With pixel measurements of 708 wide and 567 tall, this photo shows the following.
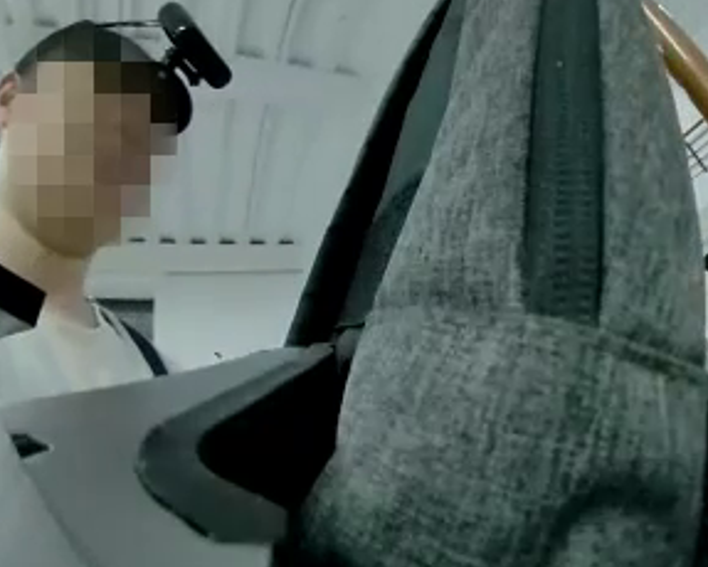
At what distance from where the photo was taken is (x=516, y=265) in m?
0.073

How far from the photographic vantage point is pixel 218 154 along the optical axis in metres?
2.092

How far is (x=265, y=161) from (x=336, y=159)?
16.56 inches

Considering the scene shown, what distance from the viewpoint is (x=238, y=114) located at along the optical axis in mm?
1832

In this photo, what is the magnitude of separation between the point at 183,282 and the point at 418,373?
11.373 feet

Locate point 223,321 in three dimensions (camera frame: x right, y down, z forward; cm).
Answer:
(-105.8, 33.0, 328.0)

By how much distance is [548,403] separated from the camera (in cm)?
6.4

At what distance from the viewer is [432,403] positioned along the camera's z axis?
0.246 ft

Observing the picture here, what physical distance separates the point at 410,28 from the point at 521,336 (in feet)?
5.716

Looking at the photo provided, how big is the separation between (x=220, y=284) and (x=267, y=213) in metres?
0.950

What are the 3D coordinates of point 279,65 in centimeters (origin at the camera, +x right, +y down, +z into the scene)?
(-38.9, -93.5, 154.7)

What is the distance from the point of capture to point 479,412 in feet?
0.228

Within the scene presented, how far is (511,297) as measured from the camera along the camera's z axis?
7.3 centimetres

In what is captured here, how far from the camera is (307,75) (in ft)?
5.272

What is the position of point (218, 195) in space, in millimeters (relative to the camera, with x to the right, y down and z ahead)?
(-887, -517, 2466)

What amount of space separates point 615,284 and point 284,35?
1745 mm

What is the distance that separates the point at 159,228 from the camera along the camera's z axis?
273.6cm

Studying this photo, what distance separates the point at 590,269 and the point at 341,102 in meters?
1.929
